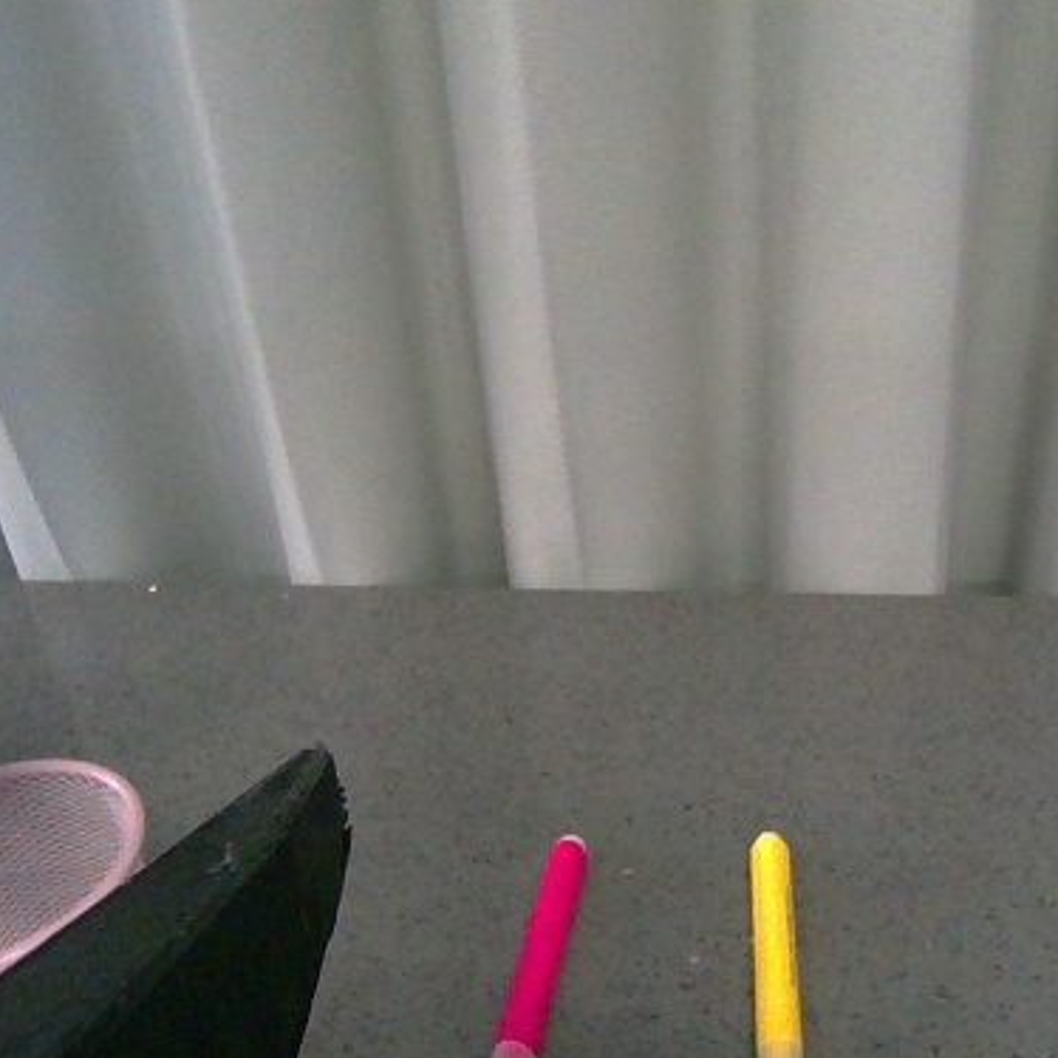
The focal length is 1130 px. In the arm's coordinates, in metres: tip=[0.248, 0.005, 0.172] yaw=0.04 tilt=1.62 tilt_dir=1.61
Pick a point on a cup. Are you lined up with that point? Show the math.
Cup: pixel (29, 855)
Spot straight below the gripper: below the picture
Offset right in the picture ≈ -0.231 m
Offset up in the picture ≈ 0.197 m
Picture right, in the arm's axes = (cos(yaw), sin(yaw)) = (cos(0.04), sin(0.04)) = (0.999, 0.040)
Picture up, in the arm's axes = (-sin(yaw), cos(yaw)) = (-0.040, 0.999)
Move = offset right × picture right + offset up × picture up = -0.231 × (0.999, 0.040) + 0.197 × (-0.040, 0.999) = (-0.239, 0.188) m
Target = tip + move = (0.248, 0.005) + (-0.239, 0.188) = (0.009, 0.193) m
Length of the move = √((-0.239)² + 0.188²) = 0.304 m
Lined up (within 0.02 m)? 0.304 ≥ 0.02, so no
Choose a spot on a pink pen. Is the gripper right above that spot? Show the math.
Pink pen: pixel (530, 991)
Spot straight below the gripper: below the picture
Offset right in the picture ≈ -0.076 m
Offset up in the picture ≈ 0.203 m
Picture right, in the arm's axes = (cos(yaw), sin(yaw)) = (cos(0.04), sin(0.04)) = (0.999, 0.040)
Picture up, in the arm's axes = (-sin(yaw), cos(yaw)) = (-0.040, 0.999)
Move = offset right × picture right + offset up × picture up = -0.076 × (0.999, 0.040) + 0.203 × (-0.040, 0.999) = (-0.084, 0.200) m
Target = tip + move = (0.248, 0.005) + (-0.084, 0.200) = (0.164, 0.205) m
Length of the move = √((-0.084)² + 0.200²) = 0.217 m
Lined up (within 0.02 m)? 0.217 ≥ 0.02, so no
